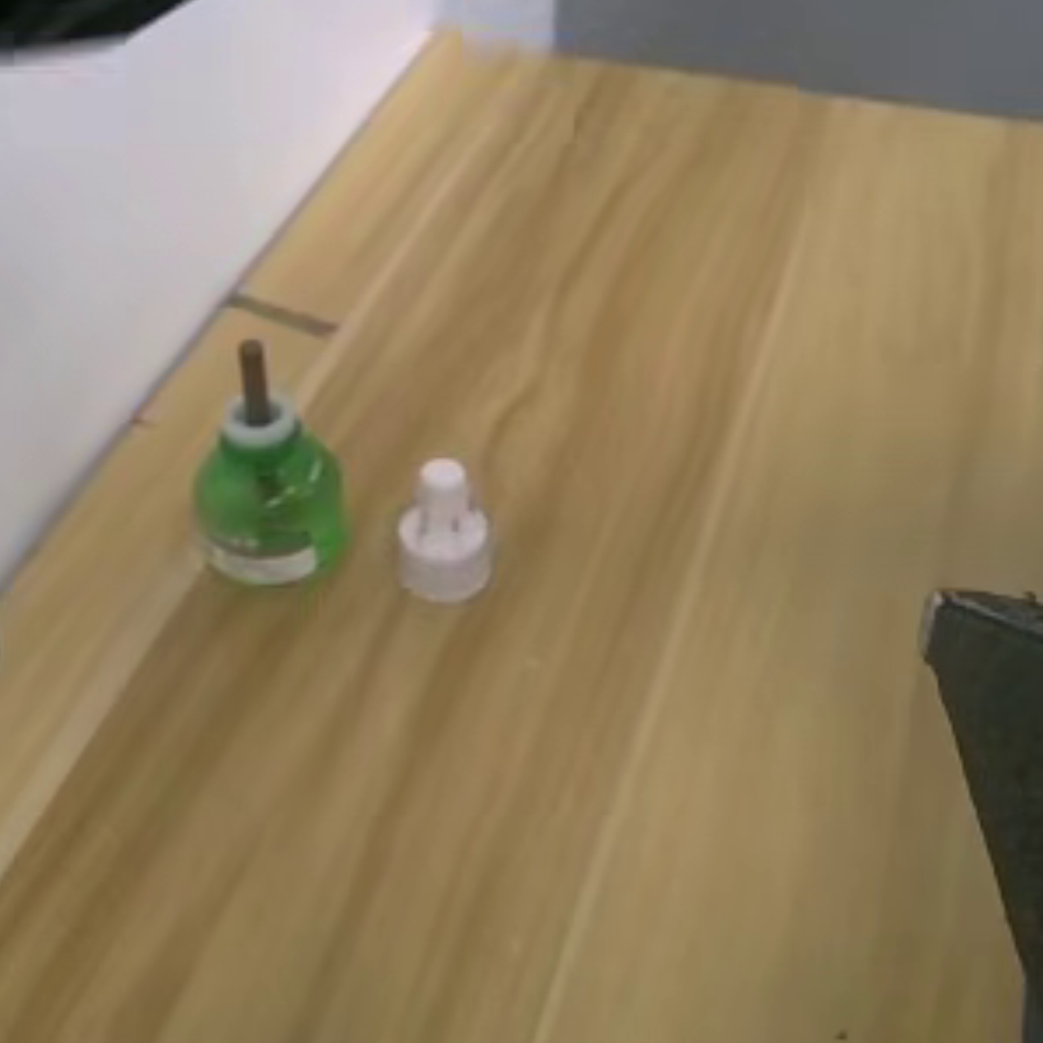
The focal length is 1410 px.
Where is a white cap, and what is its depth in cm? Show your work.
Position in the image: (442, 537)
Endpoints: (444, 460), (444, 603)
Span in pixels = 603 - 460 = 143 px
True span ≈ 4.4 cm
Distance from the camera = focal length × true span / span in pixels = 1410 × 4.4 / 143 = 43.4 cm
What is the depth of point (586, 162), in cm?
59.8
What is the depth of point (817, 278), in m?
0.52
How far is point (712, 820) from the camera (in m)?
0.35
